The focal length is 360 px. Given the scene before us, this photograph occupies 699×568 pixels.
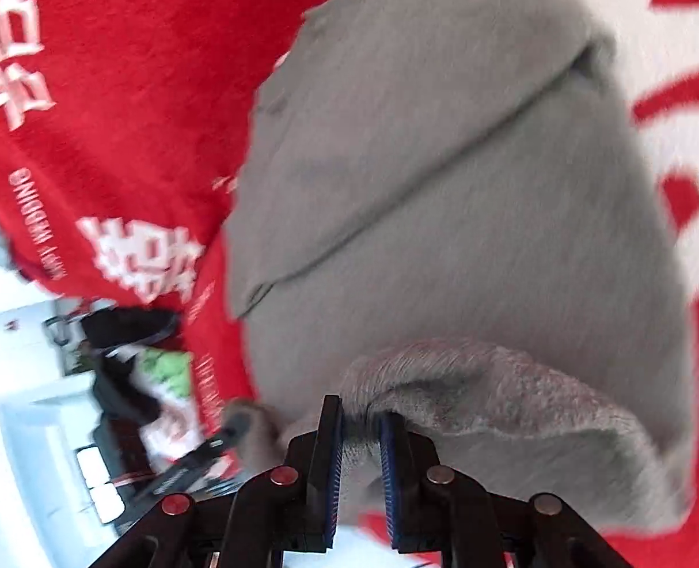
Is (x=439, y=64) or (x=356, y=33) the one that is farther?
(x=356, y=33)

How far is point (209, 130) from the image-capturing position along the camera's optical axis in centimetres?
38.1

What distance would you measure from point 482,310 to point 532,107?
79mm

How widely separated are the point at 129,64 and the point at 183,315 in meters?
0.868

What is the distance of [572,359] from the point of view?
0.102 m

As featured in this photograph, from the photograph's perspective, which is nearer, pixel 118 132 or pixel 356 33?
pixel 356 33

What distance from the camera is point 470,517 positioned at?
2.27 inches

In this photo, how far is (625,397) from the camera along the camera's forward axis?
86 millimetres

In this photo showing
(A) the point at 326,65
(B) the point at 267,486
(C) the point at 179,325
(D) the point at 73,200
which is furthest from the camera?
(C) the point at 179,325

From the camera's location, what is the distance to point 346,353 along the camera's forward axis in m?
0.212

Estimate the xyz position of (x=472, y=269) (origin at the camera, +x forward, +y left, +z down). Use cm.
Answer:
(13.4, -4.8, -0.6)

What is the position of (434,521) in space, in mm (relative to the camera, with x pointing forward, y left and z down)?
(64, -19, 52)

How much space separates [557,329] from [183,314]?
1.081 meters

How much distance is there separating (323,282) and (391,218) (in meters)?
0.079

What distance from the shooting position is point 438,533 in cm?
6.1

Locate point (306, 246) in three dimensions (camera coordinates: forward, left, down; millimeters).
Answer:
(238, 29, -26)

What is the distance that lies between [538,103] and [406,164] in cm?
6.8

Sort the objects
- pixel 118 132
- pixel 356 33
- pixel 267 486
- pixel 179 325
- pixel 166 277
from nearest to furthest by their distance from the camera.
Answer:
1. pixel 267 486
2. pixel 356 33
3. pixel 118 132
4. pixel 166 277
5. pixel 179 325

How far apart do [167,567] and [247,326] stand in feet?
1.148

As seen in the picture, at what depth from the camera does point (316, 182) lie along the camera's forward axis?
0.222 meters

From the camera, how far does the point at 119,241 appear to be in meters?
0.617

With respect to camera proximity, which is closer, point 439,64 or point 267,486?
point 267,486

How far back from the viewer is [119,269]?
0.742 metres
